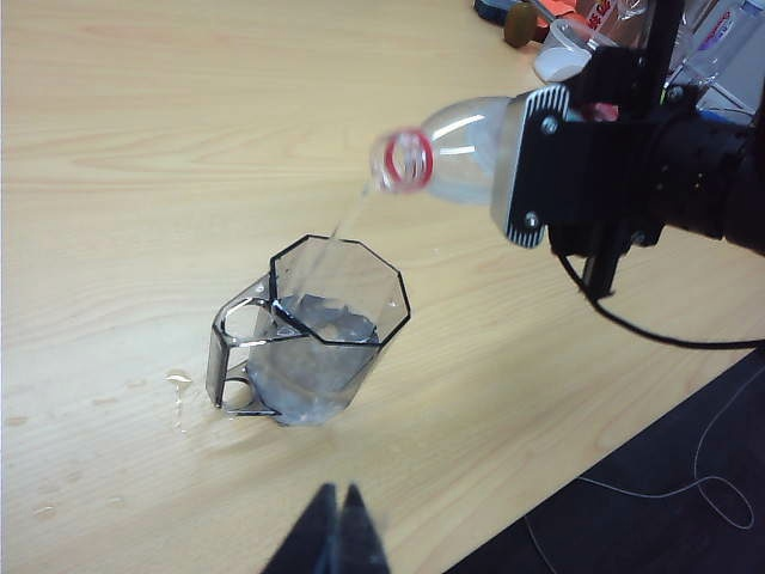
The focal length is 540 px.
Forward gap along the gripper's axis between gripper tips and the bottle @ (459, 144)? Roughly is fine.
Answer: Along where the gripper points, the separation between its tips and the bottle @ (459, 144) is 23 cm.
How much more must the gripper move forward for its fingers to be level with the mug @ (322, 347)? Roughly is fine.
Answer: The fingertips would draw level with the mug @ (322, 347) after a forward move of 16 cm.
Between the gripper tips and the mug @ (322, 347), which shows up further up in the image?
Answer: The mug @ (322, 347) is further up in the image.
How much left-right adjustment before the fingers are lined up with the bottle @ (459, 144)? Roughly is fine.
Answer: In the left-right direction, the bottle @ (459, 144) is displaced from the claw by 4 cm to the right.
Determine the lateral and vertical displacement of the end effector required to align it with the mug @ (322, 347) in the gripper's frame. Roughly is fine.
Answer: To line the gripper up with the mug @ (322, 347) in its own frame, it should move 3 cm to the left and 8 cm down.
